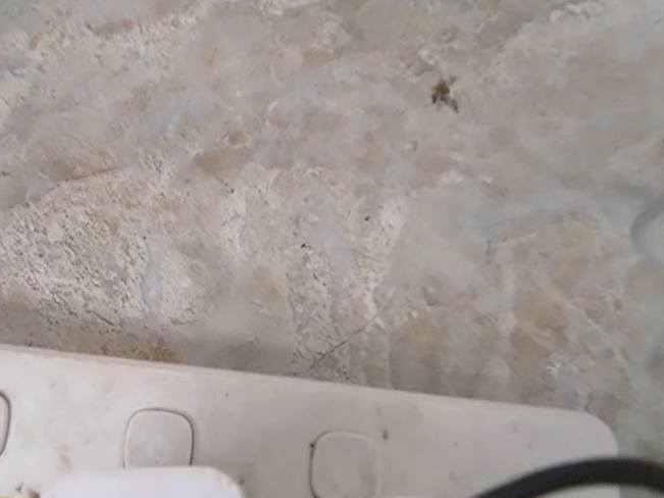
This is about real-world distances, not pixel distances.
(1) How far from the spot at pixel (281, 142) is the spot at pixel (24, 204)? A rough figure will do. Spell it out.
Solution: eight centimetres
(2) What's nearer the camera in this picture, the spot at pixel (339, 438) or the spot at pixel (281, 142)?
Solution: the spot at pixel (339, 438)
(3) What's the camera's distance to the spot at pixel (566, 219)? A rough figure will do. Spell it out.
Solution: twenty-three centimetres
